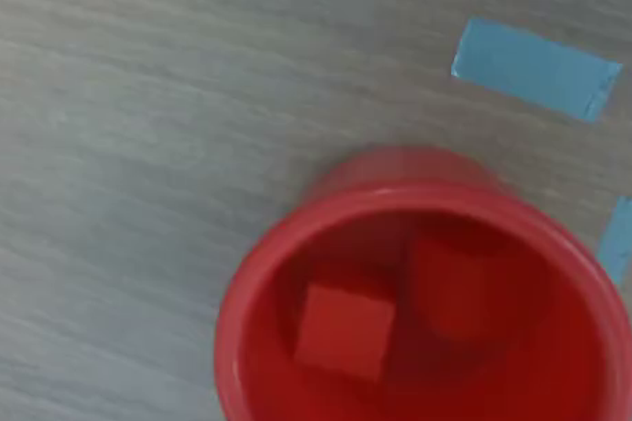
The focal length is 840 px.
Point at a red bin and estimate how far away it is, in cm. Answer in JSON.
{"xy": [427, 347], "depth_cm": 26.8}
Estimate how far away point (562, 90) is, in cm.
24.4
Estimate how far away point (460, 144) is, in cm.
25.4
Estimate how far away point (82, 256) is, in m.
0.288
